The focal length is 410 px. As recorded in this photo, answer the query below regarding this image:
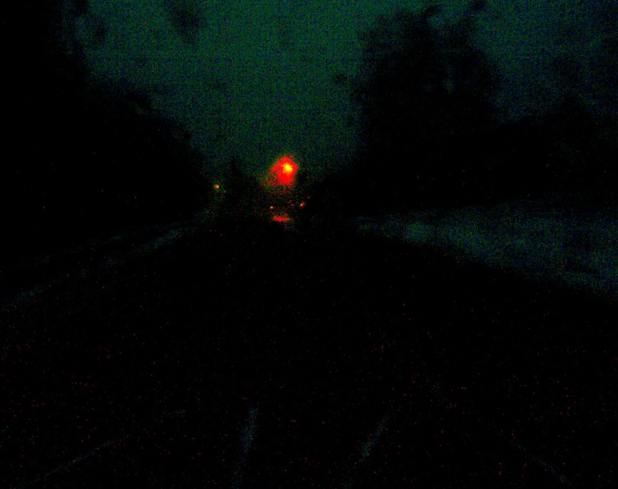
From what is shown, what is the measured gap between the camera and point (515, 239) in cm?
1523

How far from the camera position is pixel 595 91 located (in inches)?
292

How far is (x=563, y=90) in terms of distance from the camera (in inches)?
301

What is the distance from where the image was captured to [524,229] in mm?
18140

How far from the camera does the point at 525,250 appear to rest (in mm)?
13265

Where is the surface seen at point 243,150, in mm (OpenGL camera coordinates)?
(-424, 596, -2504)

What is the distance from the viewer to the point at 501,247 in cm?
1434

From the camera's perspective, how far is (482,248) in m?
14.8

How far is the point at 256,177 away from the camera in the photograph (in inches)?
89.5

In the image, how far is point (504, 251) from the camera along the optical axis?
13743mm
